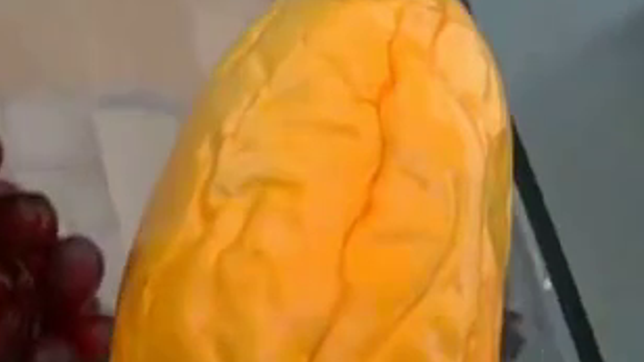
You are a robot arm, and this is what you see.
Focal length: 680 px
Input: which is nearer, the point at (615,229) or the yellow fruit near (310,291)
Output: the yellow fruit near (310,291)
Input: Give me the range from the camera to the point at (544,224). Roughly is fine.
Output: around 66 inches
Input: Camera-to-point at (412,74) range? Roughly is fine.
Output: around 3 inches
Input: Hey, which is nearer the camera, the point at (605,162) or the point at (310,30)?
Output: the point at (310,30)
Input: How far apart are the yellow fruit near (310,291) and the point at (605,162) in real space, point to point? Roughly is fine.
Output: around 76 inches
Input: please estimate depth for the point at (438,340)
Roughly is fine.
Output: around 3 inches
